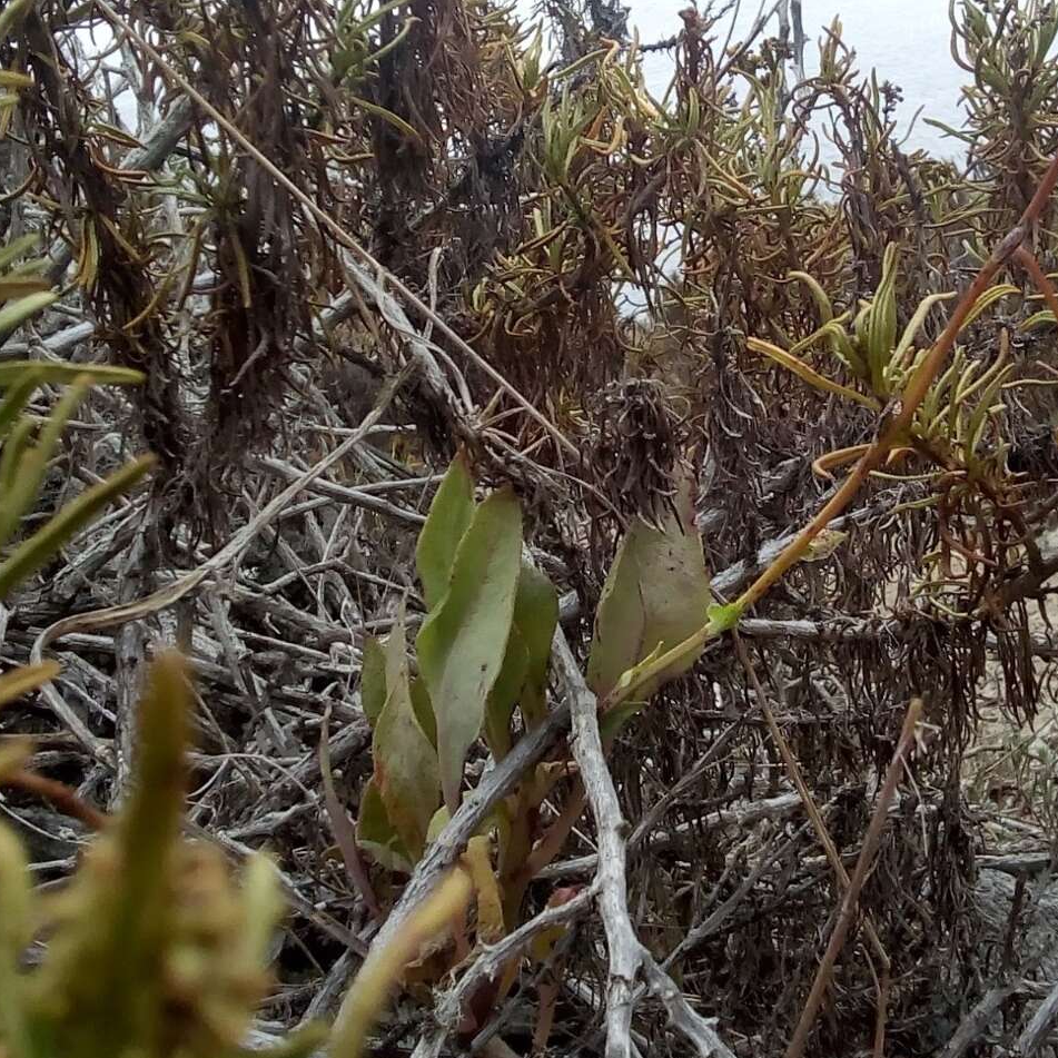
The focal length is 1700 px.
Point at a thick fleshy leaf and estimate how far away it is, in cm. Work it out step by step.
Location: (472, 631)
Edge pixels: (444, 799), (502, 492)
Size in the image = √((502 - 444)² + (799 - 492)²) = 312 px
True size ≈ 3.9 cm
Depth = focal length · true size / size in the image = 1700 · 3.9 / 312 = 21.2 cm
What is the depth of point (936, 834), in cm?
26.7
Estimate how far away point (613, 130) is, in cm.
31.1
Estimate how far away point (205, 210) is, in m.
0.24
